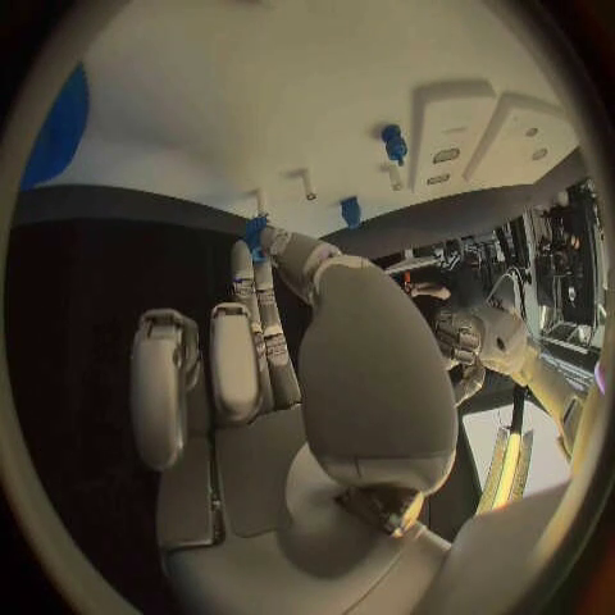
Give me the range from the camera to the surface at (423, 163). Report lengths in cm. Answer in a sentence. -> The image puts the surface at (423, 163) at a depth of 10.2 cm.
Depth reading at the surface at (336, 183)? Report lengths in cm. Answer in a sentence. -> Seen from the camera, the surface at (336, 183) lies at a depth of 14.0 cm.
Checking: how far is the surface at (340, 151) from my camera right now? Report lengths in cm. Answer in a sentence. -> The z-distance from the camera to the surface at (340, 151) is 10.1 cm.
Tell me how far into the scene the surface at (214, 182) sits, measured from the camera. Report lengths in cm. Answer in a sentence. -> From where the picture was taken, the surface at (214, 182) is about 10.2 cm away.
